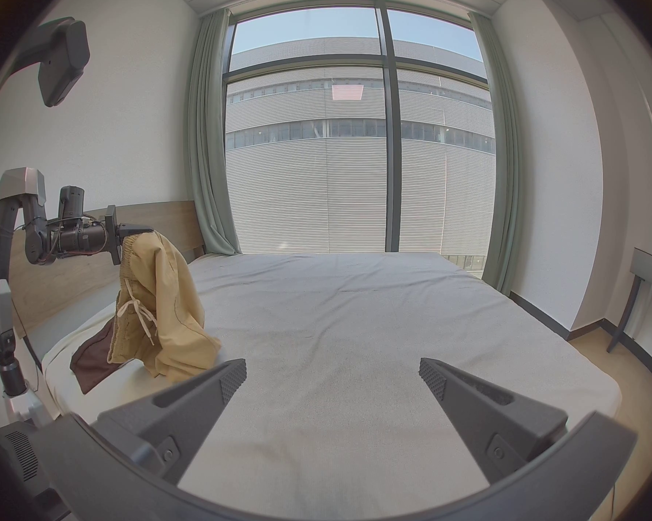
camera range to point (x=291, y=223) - 60.7 in
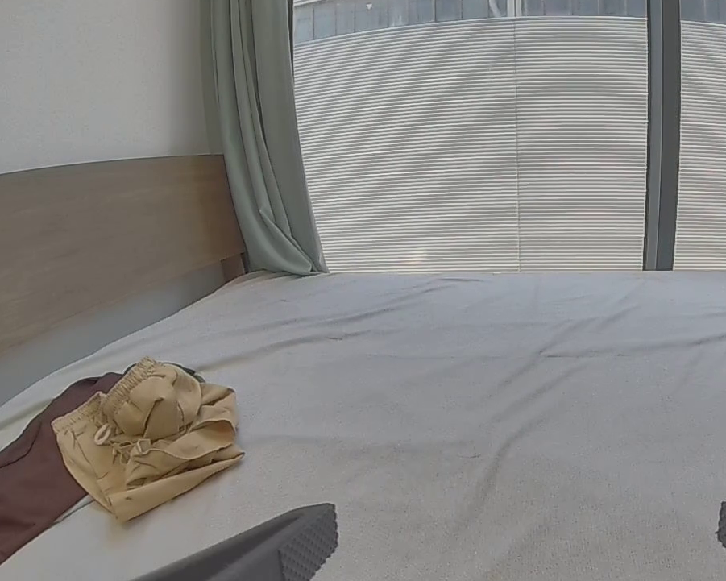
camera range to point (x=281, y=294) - 55.4 in
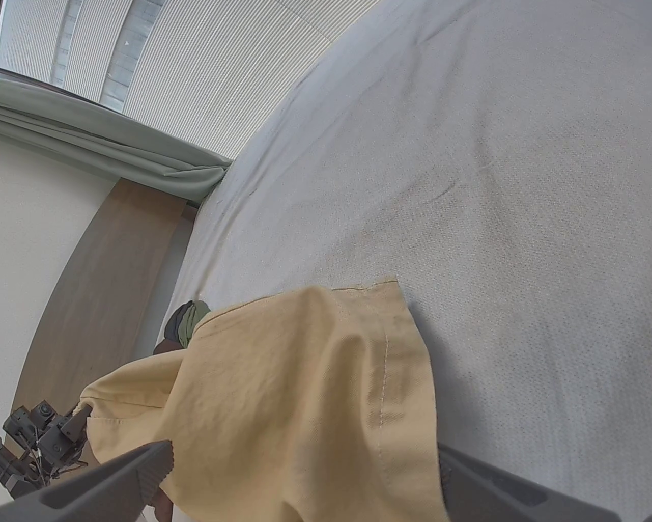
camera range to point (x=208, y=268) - 25.6 in
